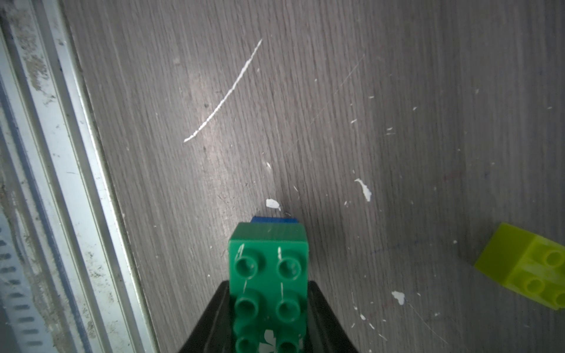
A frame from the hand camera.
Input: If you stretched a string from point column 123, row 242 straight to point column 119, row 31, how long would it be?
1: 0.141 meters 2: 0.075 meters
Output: 1
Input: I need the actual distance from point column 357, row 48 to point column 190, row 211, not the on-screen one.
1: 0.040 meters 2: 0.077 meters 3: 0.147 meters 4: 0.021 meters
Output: 3
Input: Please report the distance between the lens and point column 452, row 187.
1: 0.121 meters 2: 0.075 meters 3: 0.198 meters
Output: 1
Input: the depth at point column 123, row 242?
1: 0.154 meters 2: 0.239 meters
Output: 1
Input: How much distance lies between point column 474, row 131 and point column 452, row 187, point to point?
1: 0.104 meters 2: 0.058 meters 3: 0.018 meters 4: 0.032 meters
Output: 4
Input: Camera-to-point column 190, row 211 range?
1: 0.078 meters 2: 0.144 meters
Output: 2
